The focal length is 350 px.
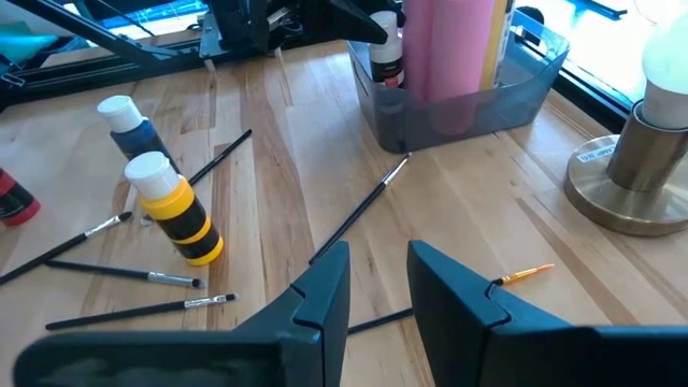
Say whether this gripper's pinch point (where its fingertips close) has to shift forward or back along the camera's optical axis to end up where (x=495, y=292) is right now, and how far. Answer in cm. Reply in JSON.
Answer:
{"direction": "back", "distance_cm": 3.8}

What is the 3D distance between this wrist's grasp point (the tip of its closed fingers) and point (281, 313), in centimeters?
5.3

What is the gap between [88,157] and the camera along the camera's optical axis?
0.408 meters

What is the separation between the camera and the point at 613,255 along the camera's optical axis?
25.9 cm

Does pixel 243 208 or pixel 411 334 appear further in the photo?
pixel 243 208

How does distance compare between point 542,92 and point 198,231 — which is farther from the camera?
point 542,92

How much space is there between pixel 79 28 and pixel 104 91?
88 millimetres

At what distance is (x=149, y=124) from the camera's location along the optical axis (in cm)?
31.5

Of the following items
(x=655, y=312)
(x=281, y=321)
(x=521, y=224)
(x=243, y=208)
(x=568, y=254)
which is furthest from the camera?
(x=243, y=208)

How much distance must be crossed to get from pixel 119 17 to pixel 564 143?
0.844 meters

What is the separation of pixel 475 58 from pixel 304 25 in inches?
6.21

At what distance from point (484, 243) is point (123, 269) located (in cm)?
29.7

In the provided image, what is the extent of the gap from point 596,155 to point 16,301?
19.58 inches

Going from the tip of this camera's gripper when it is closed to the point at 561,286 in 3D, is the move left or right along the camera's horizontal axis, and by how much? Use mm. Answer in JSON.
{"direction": "right", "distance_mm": 139}

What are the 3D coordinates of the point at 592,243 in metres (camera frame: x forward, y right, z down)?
(0.267, 0.186, 0.038)

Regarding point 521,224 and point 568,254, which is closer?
point 568,254

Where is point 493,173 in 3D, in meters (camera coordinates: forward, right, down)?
(0.329, 0.135, -0.019)

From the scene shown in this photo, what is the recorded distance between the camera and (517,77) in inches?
16.32

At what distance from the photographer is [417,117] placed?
32.6 cm

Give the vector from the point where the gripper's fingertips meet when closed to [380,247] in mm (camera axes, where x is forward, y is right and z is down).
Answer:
(174, 13, 25)

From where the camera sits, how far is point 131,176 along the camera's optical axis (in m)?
0.221

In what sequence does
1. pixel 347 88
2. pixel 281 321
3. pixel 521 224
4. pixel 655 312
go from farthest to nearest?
pixel 347 88
pixel 521 224
pixel 655 312
pixel 281 321

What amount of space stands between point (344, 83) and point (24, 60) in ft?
10.179

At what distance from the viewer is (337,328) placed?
0.237ft

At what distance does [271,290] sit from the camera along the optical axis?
265mm

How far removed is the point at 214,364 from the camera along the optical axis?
0.035 m

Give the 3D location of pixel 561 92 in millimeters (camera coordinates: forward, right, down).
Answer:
(407, 248, -119)
